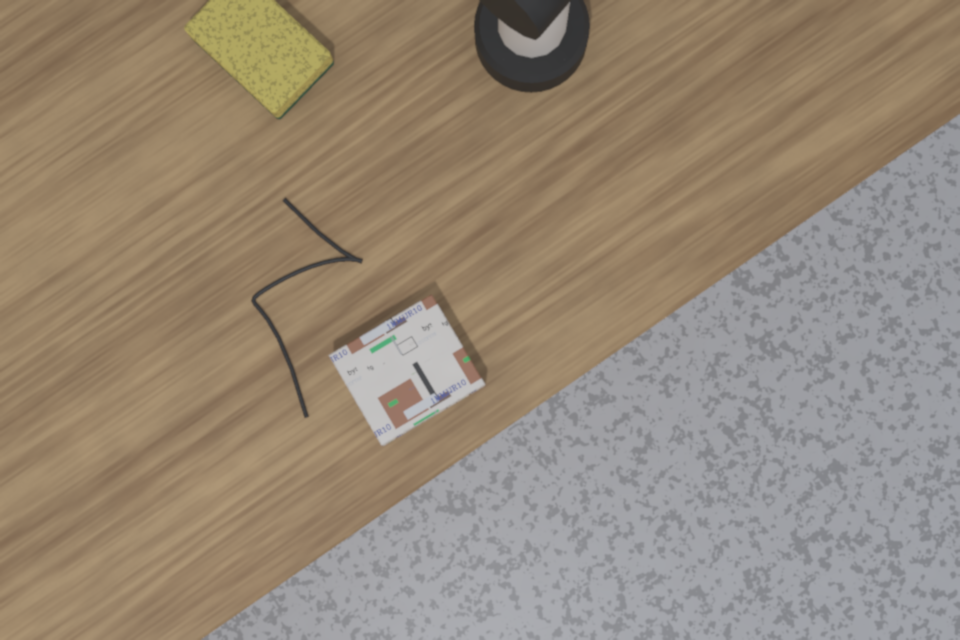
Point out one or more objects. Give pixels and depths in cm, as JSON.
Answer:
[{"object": "box", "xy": [407, 370], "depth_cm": 92.4}]

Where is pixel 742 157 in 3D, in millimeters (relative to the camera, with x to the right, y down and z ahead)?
(189, -117, 961)

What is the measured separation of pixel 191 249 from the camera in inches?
37.90

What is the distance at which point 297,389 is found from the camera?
3.113 feet

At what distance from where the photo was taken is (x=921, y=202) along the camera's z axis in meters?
1.702

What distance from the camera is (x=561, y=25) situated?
2.923 feet

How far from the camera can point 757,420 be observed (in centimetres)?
168.1

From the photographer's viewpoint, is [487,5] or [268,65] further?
[268,65]

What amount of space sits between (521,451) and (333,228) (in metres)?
0.773

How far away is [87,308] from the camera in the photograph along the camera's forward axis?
3.150 ft

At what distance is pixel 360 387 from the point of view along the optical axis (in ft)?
3.029

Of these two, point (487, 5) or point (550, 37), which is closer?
point (487, 5)

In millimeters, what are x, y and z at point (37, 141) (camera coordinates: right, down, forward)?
(-322, -130, 972)

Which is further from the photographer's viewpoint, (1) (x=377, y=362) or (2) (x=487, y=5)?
(1) (x=377, y=362)

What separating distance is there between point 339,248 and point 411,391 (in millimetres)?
119

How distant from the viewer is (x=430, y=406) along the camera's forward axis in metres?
0.921

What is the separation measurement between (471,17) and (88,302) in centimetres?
34.6

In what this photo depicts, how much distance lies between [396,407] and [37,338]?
10.52 inches
